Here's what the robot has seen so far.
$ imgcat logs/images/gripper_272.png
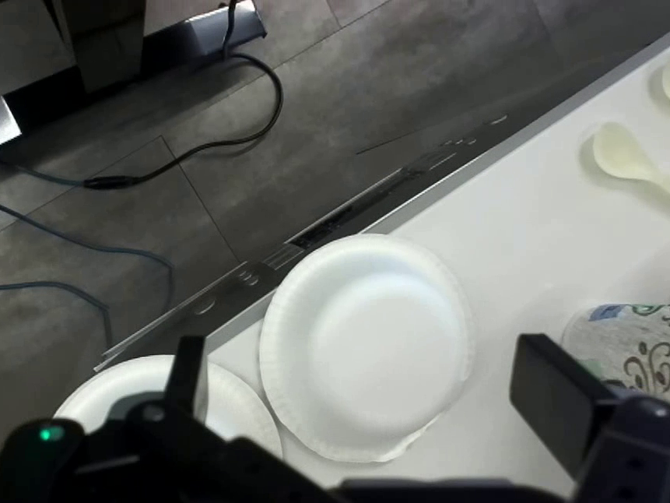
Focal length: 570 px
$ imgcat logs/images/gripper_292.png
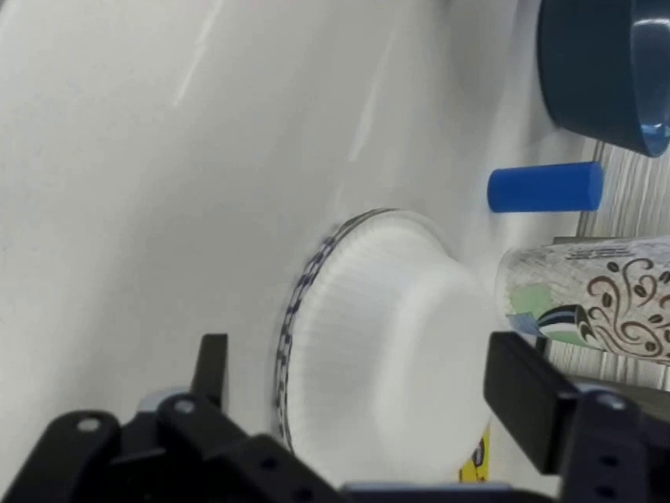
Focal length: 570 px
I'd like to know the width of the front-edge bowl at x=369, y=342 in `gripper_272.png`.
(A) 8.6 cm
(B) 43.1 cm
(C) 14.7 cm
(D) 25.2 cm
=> C
